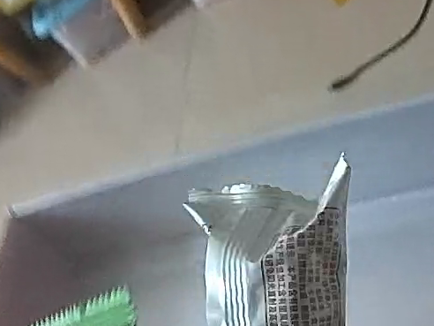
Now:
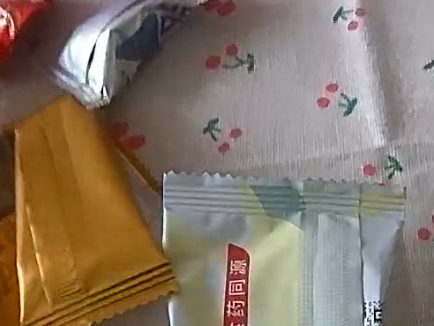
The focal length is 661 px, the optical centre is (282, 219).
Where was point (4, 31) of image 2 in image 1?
out of view
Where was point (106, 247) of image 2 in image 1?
out of view
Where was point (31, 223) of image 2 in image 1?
out of view
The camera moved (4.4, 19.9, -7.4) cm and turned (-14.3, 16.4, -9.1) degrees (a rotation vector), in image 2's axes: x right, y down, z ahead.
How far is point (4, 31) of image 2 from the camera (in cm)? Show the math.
In image 1: out of view, so can't triangulate
Estimated depth: about 21.4 cm
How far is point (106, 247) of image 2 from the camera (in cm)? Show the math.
In image 1: out of view, so can't triangulate
Estimated depth: about 17.6 cm
